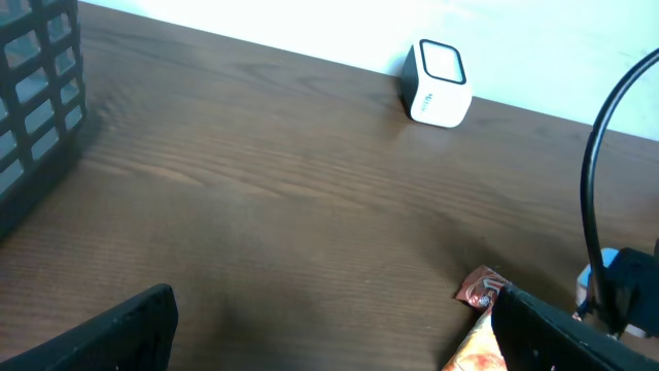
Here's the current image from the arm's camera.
Input: How far must the arm move sideways so the gripper is aligned with the packet @ (x=481, y=297)? (in m) Format: JSON Count right as positive.
Output: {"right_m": 0.128}
Input: tcp to the packet @ (x=481, y=297) along the approach axis, how far
(in m) Format: JSON
Output: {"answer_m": 0.143}
Input: Could you work out how far sideways the hand has to go to line up with the scanner @ (x=438, y=82)? (in m) Format: JSON Positive means right.
Output: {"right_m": 0.151}
Input: What is the projected distance from the fingertips to the scanner @ (x=438, y=82) along the approach direction? (in m) Format: JSON
Output: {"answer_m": 0.420}
